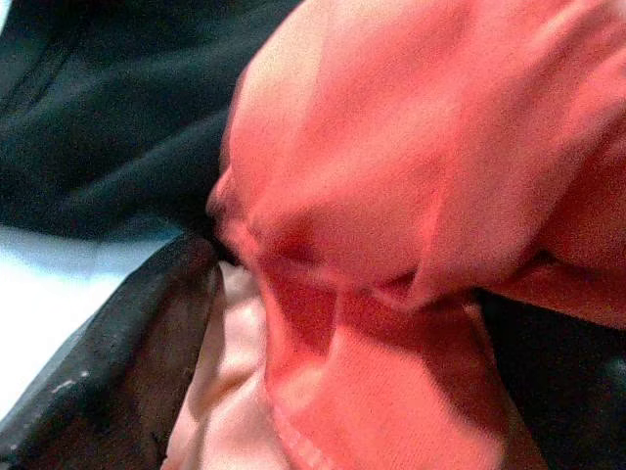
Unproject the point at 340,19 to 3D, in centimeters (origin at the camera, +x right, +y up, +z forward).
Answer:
(0.4, 3.2, 6.0)

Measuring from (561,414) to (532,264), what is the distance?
25 mm

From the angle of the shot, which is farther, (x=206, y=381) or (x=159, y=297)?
(x=206, y=381)

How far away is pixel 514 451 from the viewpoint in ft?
0.244

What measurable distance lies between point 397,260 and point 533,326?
1.24 inches

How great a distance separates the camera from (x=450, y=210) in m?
0.055

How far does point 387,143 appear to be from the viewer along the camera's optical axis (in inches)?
2.23

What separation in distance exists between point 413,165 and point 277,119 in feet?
0.077

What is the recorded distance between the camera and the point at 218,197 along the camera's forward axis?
7.9cm

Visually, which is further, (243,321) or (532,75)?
(243,321)

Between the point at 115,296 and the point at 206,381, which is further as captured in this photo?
the point at 206,381

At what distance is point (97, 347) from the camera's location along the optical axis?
0.057 meters

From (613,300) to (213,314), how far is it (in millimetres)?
77

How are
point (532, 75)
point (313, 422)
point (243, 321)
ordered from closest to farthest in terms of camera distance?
1. point (532, 75)
2. point (313, 422)
3. point (243, 321)

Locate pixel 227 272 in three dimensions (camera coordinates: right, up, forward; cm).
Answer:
(-2.1, -1.1, 10.0)

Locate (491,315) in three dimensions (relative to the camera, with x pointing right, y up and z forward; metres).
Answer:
(0.038, -0.018, 0.084)

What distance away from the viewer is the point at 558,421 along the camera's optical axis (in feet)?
0.213

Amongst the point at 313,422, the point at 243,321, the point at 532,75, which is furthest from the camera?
the point at 243,321

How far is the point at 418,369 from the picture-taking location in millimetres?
73

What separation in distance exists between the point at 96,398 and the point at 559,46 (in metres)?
0.077

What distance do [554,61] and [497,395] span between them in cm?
6.0

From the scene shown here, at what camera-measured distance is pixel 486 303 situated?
85 millimetres

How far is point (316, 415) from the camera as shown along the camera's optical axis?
0.237ft
